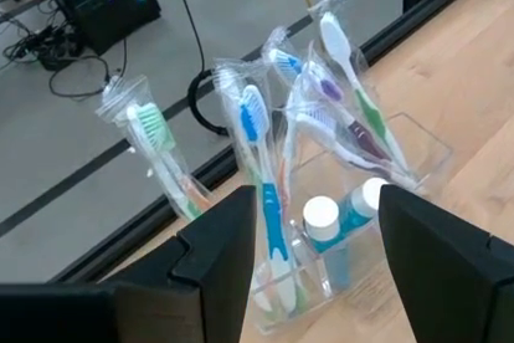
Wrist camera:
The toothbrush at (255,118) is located 109 mm from the end effector's fingertips.
